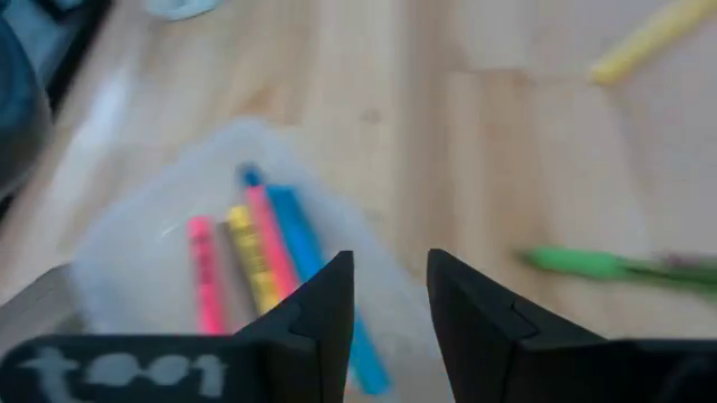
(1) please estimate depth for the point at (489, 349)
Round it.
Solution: Roughly 3 inches
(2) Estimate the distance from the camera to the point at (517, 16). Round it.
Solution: Roughly 10 inches
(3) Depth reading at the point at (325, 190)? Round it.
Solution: Roughly 9 inches
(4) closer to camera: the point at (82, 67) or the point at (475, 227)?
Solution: The point at (475, 227)
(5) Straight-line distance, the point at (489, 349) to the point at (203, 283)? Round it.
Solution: Roughly 7 inches
